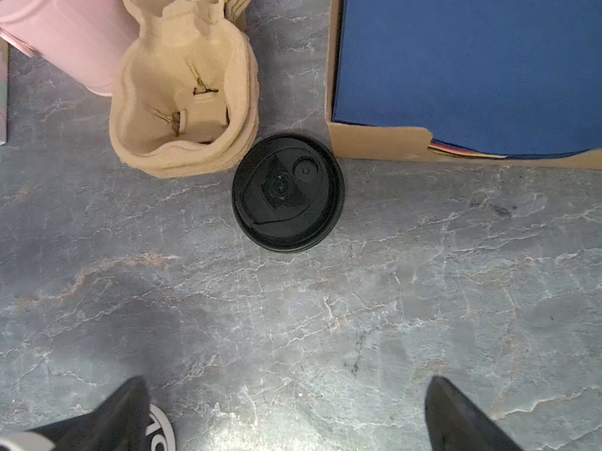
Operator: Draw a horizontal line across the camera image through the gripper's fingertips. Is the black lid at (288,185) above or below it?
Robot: above
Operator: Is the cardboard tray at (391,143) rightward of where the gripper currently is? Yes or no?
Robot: yes
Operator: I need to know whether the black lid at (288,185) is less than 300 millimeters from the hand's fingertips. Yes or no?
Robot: yes
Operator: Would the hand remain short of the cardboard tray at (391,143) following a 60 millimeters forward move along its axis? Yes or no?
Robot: yes
